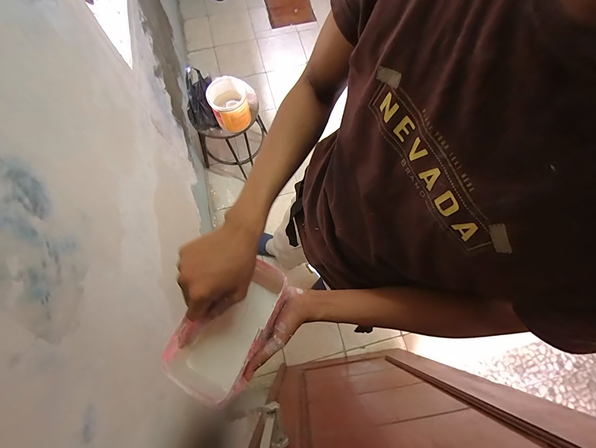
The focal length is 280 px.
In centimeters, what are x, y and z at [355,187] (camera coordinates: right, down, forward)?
(7.1, -4.5, 34.8)

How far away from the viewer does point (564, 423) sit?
0.451 m

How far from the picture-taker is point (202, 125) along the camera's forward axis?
1.223m

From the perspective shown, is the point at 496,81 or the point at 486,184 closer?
the point at 496,81

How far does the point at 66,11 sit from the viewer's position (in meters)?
0.664

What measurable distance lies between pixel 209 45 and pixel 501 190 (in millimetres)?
2230

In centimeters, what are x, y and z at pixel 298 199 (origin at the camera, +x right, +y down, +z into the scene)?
(0.1, -4.9, 57.0)

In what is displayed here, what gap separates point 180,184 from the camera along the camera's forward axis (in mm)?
1177

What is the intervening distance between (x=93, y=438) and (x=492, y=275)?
25.13 inches

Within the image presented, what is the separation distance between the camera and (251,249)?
1.133ft

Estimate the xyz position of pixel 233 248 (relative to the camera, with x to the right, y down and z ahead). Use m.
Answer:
(-0.077, 0.029, 0.338)

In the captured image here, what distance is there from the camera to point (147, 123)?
3.171ft

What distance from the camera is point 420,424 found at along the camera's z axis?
539mm

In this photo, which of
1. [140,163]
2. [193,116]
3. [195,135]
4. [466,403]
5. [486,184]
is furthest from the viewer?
[195,135]

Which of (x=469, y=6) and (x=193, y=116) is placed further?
(x=193, y=116)

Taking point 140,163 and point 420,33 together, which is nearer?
point 420,33

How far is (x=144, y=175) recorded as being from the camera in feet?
2.876

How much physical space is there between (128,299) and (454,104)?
0.734 meters

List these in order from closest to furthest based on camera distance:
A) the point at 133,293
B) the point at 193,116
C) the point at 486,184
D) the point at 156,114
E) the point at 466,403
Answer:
the point at 486,184 < the point at 466,403 < the point at 133,293 < the point at 156,114 < the point at 193,116

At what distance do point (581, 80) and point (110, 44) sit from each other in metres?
1.119

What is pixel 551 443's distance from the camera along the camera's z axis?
0.404 m

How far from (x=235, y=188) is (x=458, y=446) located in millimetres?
1556

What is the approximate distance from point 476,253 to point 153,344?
750 mm
